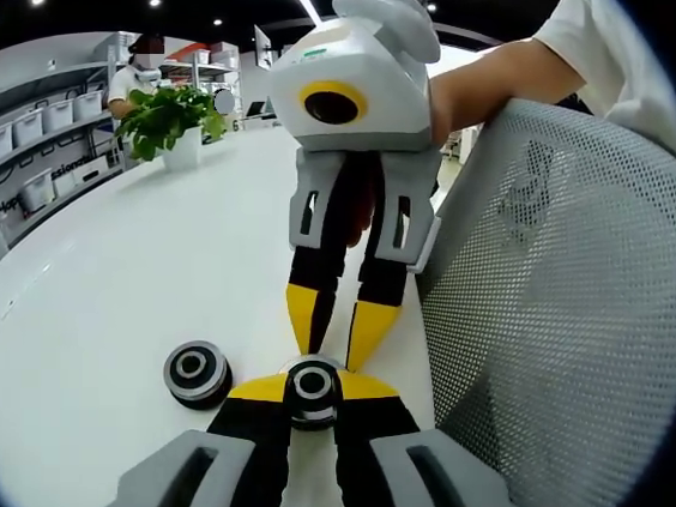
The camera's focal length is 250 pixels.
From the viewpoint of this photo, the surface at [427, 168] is 4.8 in away.
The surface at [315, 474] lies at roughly 3.5 in from the camera.
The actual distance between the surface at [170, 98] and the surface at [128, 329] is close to 27.8 in.
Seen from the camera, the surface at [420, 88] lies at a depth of 3.2 in.
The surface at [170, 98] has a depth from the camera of 20.5 in.
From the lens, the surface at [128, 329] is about 6.2 in away.
